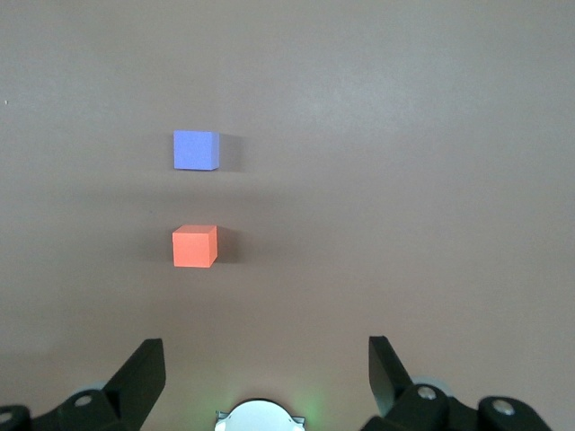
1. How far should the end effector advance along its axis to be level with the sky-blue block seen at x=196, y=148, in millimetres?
407 mm along the approach axis.
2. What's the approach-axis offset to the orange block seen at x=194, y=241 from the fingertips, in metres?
Roughly 0.423 m.
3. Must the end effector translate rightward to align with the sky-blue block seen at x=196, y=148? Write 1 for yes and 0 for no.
0
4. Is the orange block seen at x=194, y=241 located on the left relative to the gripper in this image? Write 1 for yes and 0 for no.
1
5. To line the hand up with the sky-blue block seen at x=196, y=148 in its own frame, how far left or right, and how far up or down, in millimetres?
It's 134 mm left and 122 mm up.
